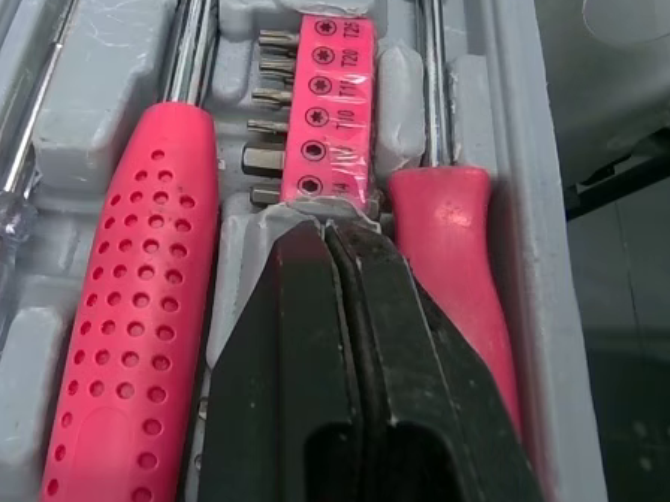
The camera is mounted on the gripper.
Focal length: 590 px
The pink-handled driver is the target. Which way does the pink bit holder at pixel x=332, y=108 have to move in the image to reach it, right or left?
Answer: Right.
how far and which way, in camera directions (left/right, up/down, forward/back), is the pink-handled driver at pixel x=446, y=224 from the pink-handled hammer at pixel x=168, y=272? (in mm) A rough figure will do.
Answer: Right 48 millimeters; up 8 millimeters; forward 4 millimeters.
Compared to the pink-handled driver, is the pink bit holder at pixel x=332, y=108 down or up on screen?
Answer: Up.
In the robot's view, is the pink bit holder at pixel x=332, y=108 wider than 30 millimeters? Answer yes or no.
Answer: No.
